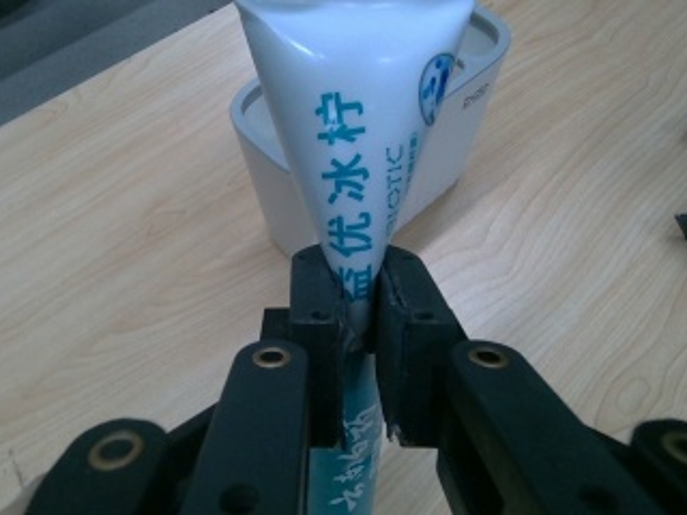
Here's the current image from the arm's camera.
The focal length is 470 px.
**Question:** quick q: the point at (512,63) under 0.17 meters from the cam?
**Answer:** No.

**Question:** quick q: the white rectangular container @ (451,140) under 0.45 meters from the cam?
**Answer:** Yes.

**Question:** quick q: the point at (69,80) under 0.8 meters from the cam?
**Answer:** No.

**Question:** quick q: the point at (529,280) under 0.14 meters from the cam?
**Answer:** No.

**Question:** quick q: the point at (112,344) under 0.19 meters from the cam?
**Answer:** No.

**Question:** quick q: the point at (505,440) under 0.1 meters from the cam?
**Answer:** Yes.

